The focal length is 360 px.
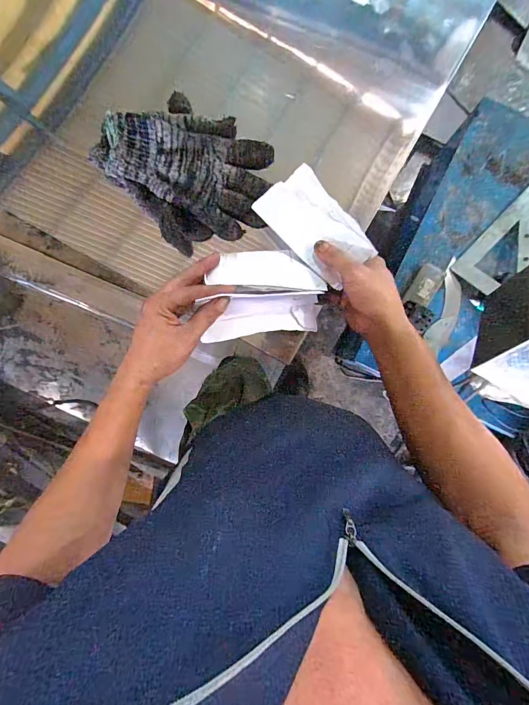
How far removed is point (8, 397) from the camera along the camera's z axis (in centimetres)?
152.5

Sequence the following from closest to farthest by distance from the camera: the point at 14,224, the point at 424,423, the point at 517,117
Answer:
the point at 424,423 < the point at 517,117 < the point at 14,224

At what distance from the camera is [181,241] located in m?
0.487

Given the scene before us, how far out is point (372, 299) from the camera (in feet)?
1.337

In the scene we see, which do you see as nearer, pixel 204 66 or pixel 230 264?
pixel 230 264

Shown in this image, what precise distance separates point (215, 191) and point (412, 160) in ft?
4.045

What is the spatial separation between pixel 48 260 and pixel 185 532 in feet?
4.348

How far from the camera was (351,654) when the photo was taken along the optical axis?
0.162 meters

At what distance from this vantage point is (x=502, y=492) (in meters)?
0.336

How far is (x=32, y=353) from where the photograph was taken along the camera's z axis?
145.5 cm

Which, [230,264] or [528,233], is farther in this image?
[528,233]

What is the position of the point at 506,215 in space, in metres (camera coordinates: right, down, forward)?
(0.598, -0.338, 0.898)

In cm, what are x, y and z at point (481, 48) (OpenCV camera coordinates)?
(77.4, -108.7, 129.6)

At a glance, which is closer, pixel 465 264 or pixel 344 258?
pixel 344 258

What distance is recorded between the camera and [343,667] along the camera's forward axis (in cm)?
15.7

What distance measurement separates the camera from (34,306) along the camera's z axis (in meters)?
1.418

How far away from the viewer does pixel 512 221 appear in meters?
0.890

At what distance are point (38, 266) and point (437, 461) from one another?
1517 mm

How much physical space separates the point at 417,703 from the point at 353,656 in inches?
1.11

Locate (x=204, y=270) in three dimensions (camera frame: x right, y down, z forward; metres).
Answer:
(-0.074, -0.101, 0.446)

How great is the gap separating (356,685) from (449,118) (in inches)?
65.59

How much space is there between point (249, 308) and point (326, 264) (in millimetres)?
109

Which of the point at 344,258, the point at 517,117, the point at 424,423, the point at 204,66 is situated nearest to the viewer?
the point at 424,423
